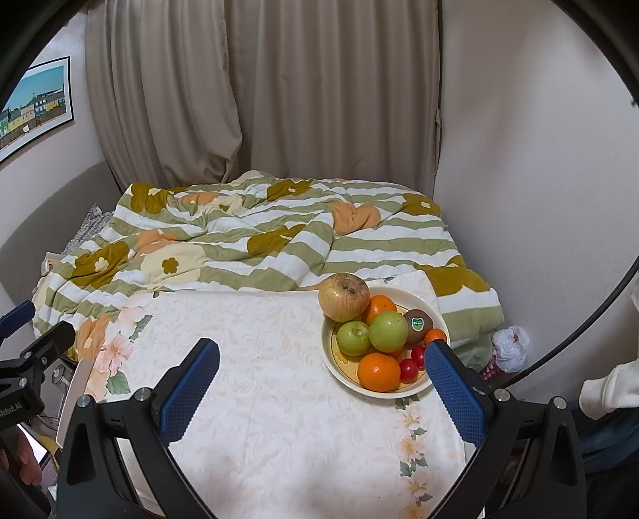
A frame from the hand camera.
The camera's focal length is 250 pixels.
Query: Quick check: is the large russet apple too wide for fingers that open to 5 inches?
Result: no
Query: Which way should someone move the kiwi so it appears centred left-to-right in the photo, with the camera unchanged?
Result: left
